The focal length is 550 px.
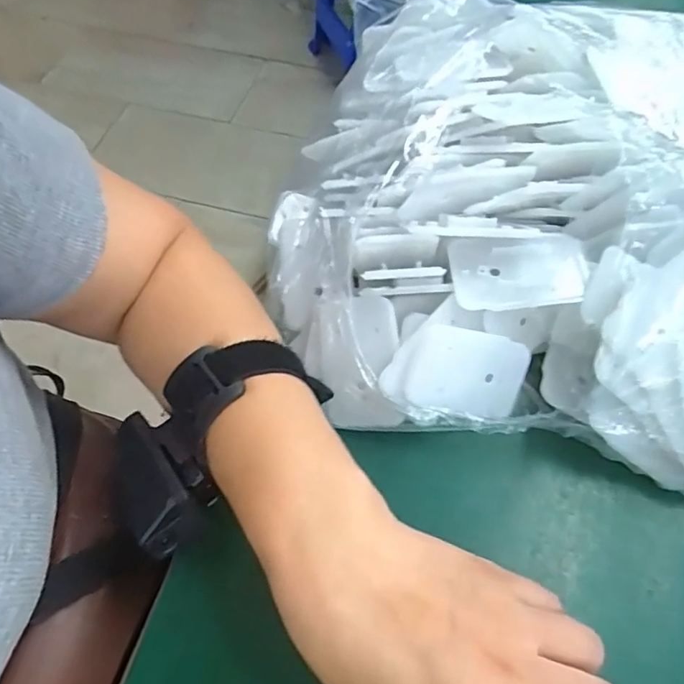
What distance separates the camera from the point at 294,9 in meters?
1.536

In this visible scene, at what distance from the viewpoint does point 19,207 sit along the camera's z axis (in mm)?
200

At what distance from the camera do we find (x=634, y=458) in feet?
0.875

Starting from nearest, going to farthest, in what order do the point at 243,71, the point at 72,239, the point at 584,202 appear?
the point at 72,239, the point at 584,202, the point at 243,71

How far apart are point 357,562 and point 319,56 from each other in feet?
5.139

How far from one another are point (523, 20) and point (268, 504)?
0.299 m

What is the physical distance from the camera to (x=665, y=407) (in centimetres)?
25.0

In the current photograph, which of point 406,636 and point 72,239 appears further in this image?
point 72,239

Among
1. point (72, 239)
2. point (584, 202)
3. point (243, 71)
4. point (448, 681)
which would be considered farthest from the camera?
point (243, 71)

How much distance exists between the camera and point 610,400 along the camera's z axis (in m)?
0.253

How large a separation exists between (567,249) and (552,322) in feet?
0.131

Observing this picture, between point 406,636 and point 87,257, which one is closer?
point 406,636

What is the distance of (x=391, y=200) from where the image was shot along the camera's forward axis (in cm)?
28.4

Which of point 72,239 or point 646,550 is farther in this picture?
point 646,550

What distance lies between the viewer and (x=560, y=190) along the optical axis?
275 mm

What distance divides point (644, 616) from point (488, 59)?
0.304 m

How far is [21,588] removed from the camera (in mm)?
203

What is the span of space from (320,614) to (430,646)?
0.039 metres

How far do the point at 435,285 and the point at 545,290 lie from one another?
0.184 ft

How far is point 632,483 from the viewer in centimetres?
27.9

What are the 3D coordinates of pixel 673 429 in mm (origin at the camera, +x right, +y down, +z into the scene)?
(156, 41, 253)

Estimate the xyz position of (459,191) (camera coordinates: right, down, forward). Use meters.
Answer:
(0.059, -0.076, 0.270)

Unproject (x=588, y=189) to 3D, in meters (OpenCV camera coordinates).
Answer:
(0.126, -0.078, 0.272)
